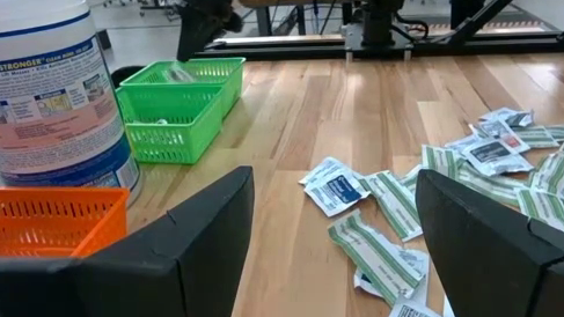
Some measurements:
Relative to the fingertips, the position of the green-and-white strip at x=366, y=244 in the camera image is lower.
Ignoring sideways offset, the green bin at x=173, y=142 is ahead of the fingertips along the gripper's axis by 0.292 m.
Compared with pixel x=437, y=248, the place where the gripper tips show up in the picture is higher.
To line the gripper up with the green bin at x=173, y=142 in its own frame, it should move 0.163 m to the left and 0.107 m down.
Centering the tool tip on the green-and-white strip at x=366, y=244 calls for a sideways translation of 0.036 m to the right.
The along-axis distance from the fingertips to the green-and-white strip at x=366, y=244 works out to 0.156 m.
